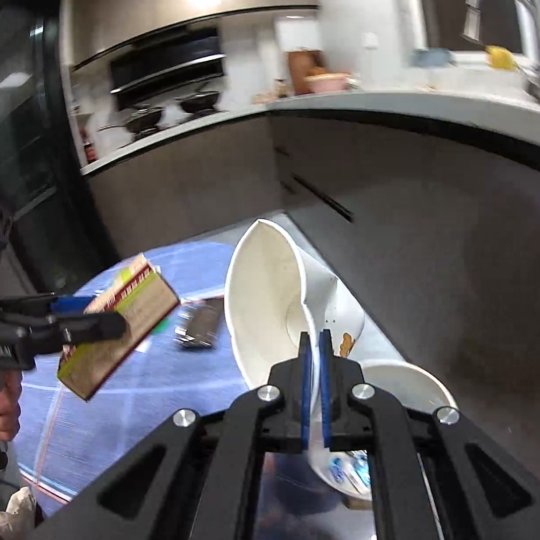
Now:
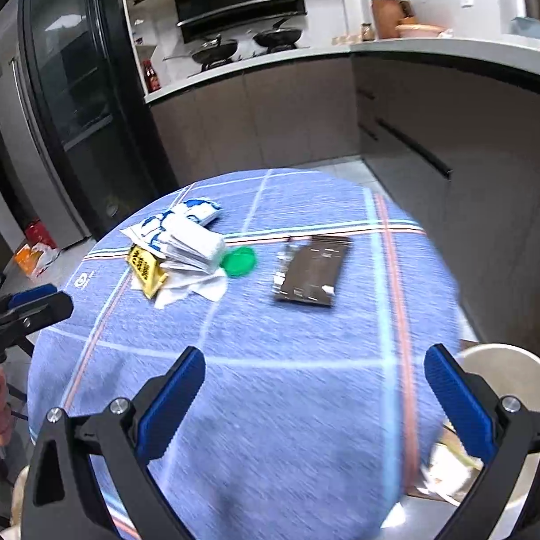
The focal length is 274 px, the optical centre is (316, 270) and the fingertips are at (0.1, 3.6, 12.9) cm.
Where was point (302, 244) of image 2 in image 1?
[198, 305]
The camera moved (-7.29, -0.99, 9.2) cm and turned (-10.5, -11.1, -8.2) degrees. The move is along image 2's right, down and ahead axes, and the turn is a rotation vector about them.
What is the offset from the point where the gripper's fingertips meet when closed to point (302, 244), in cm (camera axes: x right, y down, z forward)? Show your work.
In image 1: (198, 305)
Lens distortion: too large to triangulate
Depth by eye ≈ 26.2 cm
Right of the camera = (x − centre x) × depth / focal length = (302 − 316) × 26.2 / 274 = -1.3 cm
Down from the camera = (y − centre y) × depth / focal length = (244 − 270) × 26.2 / 274 = -2.5 cm
Offset = (right, down, depth) − fingertips = (-1.3, -2.5, 26.2) − (0.1, 3.6, 12.9) = (-1.4, -6.1, 13.3) cm
Between the fingers? no
